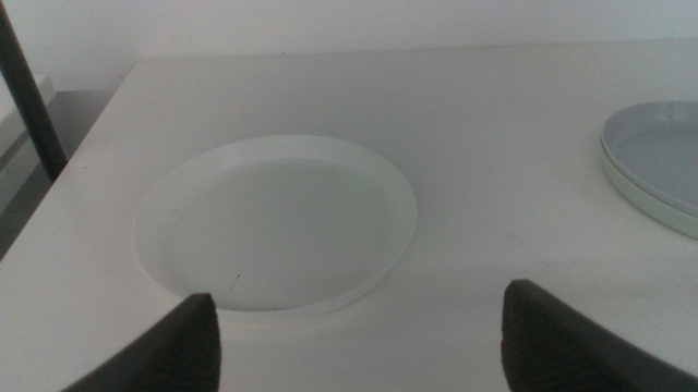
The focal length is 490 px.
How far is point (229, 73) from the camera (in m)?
0.568
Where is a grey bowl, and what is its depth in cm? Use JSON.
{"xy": [660, 142], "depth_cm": 42.8}
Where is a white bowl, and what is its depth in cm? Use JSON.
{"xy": [276, 221], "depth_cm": 34.9}
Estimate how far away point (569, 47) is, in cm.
62.1
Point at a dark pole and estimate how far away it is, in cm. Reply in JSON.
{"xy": [26, 93], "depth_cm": 37.3}
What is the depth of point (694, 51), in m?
0.603
